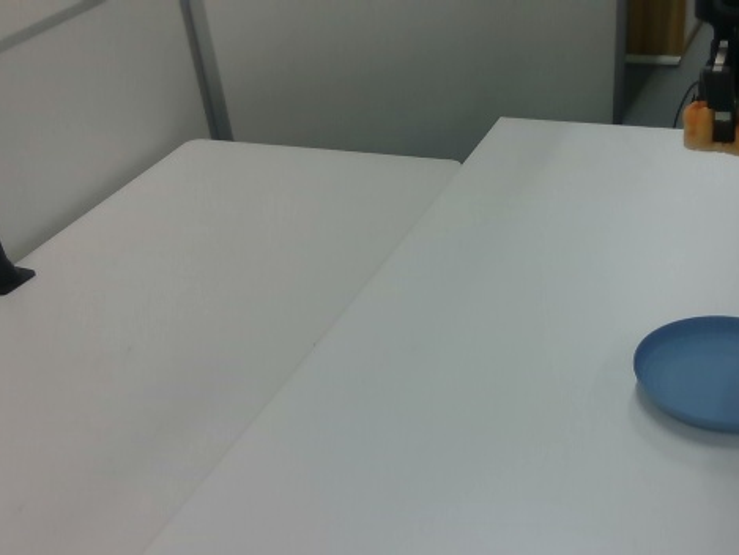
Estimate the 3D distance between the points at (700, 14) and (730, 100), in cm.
8.9
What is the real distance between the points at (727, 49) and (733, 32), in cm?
1.7
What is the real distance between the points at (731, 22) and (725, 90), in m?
0.064
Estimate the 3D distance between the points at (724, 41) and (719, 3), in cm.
3.7
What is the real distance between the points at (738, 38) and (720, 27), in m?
0.026
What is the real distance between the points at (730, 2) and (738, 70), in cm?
7.4
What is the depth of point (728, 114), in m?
1.007
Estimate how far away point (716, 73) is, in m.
0.947
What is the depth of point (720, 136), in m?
1.024
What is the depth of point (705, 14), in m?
0.952
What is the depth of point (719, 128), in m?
1.020
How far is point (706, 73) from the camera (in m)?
0.953
